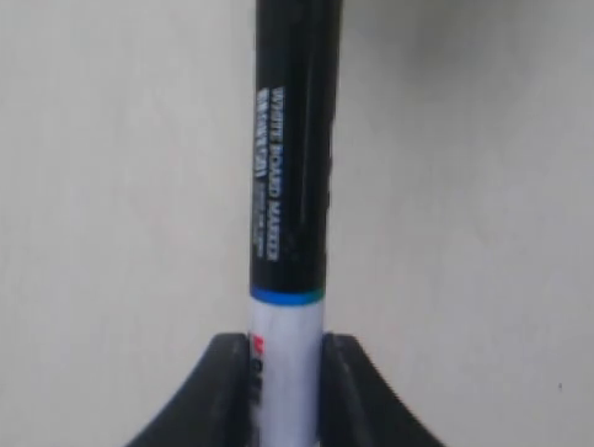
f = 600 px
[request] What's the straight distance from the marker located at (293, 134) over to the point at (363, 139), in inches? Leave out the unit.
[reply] 2.7
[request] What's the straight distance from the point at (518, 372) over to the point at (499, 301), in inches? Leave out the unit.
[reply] 0.8
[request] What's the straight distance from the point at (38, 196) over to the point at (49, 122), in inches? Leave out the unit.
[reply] 1.0
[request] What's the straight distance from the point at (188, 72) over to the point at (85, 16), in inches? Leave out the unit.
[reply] 1.4
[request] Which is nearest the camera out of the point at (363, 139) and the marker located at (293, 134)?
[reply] marker located at (293, 134)
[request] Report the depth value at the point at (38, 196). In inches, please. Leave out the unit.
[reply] 7.7
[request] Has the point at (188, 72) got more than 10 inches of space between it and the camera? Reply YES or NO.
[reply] NO
